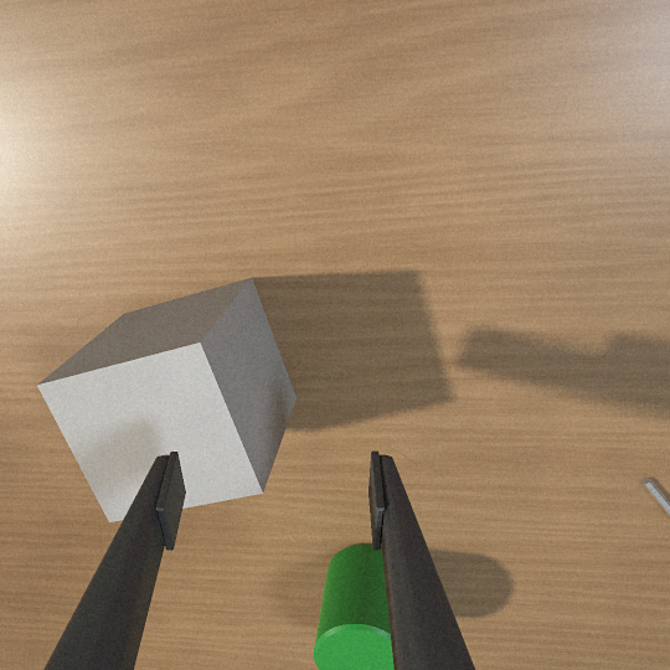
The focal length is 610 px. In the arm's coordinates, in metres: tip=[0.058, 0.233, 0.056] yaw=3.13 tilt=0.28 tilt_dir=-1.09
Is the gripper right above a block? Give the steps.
Block: at (176, 398)
Spot straight below the gripper: (316, 351)
Gap right in the picture ≈ -0.028 m
Gap up in the picture ≈ 0.010 m (measured parallel to the ground, though from here the point appears below the landing spot)
Picture right, in the arm's axes = (cos(yaw), sin(yaw)) = (cos(3.13), sin(3.13)) = (-1.000, 0.012)
Picture up, in the arm's axes = (-sin(yaw), cos(yaw)) = (-0.012, -1.000)
Move = gap right × picture right + gap up × picture up = -0.028 × (-1.000, 0.012) + 0.010 × (-0.012, -1.000) = (0.028, -0.010) m
Target = tip + move = (0.058, 0.233) + (0.028, -0.010) = (0.086, 0.223) m
Distance to move = √(0.028² + (-0.010)²) = 0.030 m
Lined up (within 0.02 m)? 0.030 ≥ 0.02, so no
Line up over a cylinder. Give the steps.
Cylinder: at (354, 613)
Spot straight below the gripper: (316, 351)
Gap right in the picture ≈ 0.017 m
Gap up in the picture ≈ -0.077 m
Picture right, in the arm's axes = (cos(yaw), sin(yaw)) = (cos(3.13), sin(3.13)) = (-1.000, 0.012)
Picture up, in the arm's axes = (-sin(yaw), cos(yaw)) = (-0.012, -1.000)
Move = gap right × picture right + gap up × picture up = 0.017 × (-1.000, 0.012) + (-0.077) × (-0.012, -1.000) = (-0.016, 0.077) m
Target = tip + move = (0.058, 0.233) + (-0.016, 0.077) = (0.042, 0.310) m
Distance to move = √((-0.016)² + 0.077²) = 0.079 m
Lined up before moving (within 0.02 m)? 0.079 ≥ 0.02, so no
